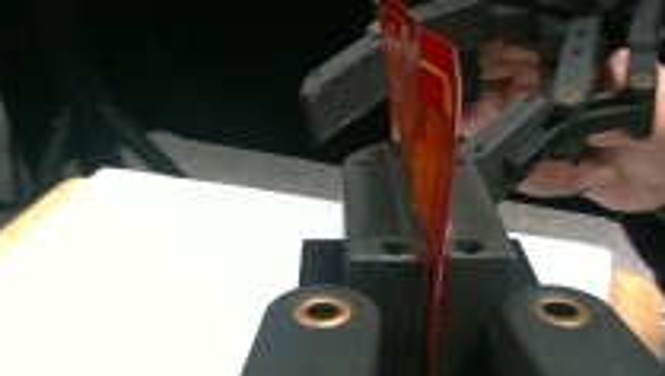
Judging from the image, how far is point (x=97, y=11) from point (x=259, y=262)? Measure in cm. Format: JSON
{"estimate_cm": 117.7}
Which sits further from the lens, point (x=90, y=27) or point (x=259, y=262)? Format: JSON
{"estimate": "point (x=90, y=27)"}
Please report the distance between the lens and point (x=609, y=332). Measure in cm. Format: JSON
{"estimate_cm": 6.8}
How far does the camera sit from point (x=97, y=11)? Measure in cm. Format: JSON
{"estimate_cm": 155.8}
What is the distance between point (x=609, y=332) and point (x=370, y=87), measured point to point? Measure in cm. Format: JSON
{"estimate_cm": 20.8}
